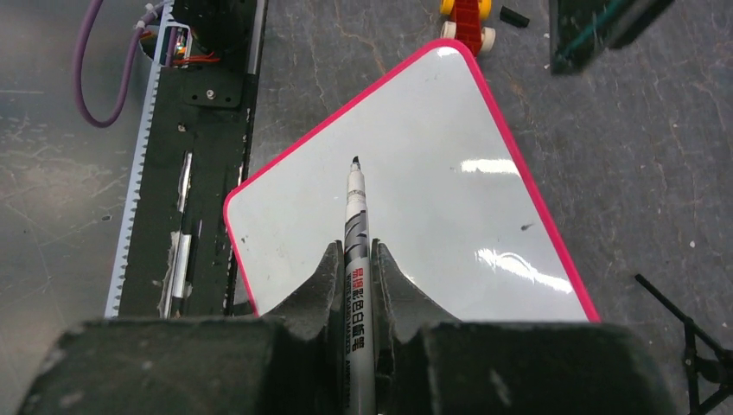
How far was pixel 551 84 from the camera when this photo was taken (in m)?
0.494

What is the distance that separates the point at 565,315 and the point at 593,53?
16.0 cm

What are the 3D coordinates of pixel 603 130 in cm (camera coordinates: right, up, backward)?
(31.2, 10.2, -48.4)

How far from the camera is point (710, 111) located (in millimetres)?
500

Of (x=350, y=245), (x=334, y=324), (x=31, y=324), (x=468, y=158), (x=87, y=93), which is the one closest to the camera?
(x=334, y=324)

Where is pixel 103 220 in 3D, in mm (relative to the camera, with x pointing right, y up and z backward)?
(-296, -14, -420)

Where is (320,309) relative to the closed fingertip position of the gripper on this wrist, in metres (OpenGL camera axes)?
(-0.008, -0.005, 0.069)

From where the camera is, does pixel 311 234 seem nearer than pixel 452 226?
No

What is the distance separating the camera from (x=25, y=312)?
39.6 cm

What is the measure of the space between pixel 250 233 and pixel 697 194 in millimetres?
552

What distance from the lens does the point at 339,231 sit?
0.321 m

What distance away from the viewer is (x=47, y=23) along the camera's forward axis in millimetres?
466

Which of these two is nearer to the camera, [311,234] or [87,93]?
[311,234]

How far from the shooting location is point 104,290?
0.406m

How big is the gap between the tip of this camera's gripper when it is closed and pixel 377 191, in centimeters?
15.1

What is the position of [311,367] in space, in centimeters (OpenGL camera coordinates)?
(-0.6, -1.9, -4.4)

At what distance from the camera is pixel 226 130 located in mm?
452

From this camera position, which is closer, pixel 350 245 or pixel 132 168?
pixel 350 245

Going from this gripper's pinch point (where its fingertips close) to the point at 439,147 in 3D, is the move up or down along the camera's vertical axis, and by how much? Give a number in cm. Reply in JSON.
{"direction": "up", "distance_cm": 6.1}

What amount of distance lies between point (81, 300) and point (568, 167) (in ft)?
1.936

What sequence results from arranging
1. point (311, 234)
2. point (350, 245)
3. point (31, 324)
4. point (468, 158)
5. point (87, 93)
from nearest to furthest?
point (350, 245)
point (468, 158)
point (311, 234)
point (31, 324)
point (87, 93)

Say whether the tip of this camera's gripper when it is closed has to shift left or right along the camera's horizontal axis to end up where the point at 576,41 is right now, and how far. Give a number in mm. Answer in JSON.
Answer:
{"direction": "right", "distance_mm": 87}

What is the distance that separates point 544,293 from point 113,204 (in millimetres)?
447

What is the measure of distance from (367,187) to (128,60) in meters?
0.370

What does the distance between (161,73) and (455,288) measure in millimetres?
431

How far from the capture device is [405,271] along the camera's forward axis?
0.957 feet

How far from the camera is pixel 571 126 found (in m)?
0.483
